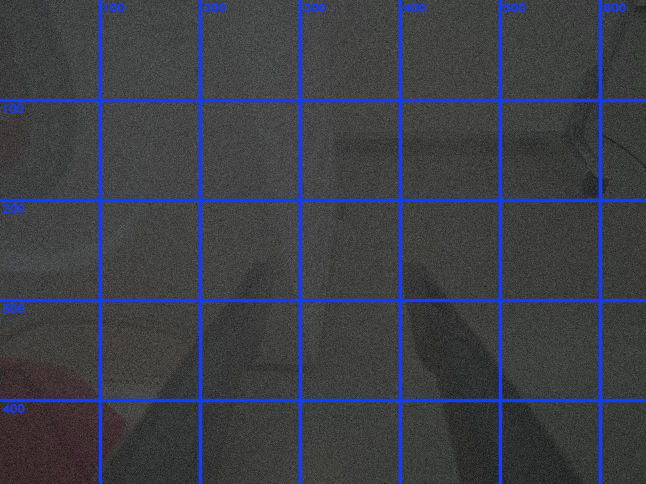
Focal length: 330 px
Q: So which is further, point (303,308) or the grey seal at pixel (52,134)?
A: Point (303,308).
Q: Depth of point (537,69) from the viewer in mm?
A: 676 mm.
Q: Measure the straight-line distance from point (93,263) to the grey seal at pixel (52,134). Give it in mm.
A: 128 mm.
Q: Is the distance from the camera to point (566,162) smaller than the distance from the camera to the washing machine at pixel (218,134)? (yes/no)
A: No.
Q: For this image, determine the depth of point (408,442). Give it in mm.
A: 379 mm.
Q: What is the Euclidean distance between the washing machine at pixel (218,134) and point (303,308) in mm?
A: 200 mm.
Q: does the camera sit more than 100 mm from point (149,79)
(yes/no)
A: Yes.
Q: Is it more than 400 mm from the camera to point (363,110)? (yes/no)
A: Yes.
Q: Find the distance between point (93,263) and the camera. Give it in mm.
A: 315 mm.
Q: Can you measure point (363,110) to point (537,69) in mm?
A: 375 mm.
